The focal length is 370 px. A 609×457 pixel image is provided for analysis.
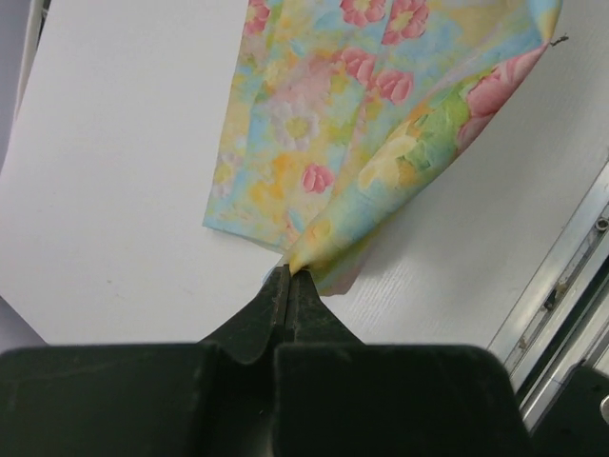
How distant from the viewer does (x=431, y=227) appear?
315mm

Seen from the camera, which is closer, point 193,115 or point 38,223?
point 193,115

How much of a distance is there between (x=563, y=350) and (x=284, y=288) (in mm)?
271

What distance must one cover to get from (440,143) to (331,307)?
247mm

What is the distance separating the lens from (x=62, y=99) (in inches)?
19.84

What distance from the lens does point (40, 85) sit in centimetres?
52.4

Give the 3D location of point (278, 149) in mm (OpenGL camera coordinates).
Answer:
(-27, 77, -356)

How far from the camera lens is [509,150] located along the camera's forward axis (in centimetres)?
29.2

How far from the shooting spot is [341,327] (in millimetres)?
86

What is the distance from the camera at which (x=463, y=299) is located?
307 mm

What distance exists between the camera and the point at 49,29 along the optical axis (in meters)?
0.514

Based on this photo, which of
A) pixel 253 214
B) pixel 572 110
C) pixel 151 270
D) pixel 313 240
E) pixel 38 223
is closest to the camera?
pixel 313 240

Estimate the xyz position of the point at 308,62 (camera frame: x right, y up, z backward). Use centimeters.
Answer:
(0.2, 15.4, -33.9)

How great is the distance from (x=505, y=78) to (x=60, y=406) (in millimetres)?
144

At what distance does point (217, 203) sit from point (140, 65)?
0.208 meters

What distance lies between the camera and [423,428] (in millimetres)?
28

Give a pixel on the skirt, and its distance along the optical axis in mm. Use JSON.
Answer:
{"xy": [362, 114], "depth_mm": 319}

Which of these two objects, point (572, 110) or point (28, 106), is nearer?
point (572, 110)
